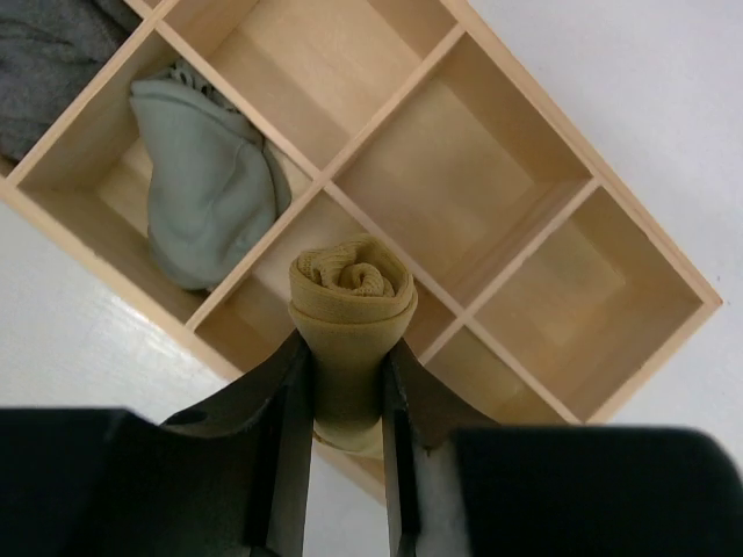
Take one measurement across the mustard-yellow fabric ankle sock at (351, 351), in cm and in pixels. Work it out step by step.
True size ≈ 6.6 cm
Edge pixels: (349, 452), (355, 237)
Size in the image = √((355 − 349)² + (452 − 237)²) = 215 px
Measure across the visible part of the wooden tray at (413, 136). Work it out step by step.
True size ≈ 22.9 cm
Edge pixels: (142, 24), (610, 413)
Size in the image = √((610 − 142)² + (413 − 24)²) = 609 px
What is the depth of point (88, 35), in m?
0.15
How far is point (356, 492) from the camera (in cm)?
24.6
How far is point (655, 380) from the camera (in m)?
0.25
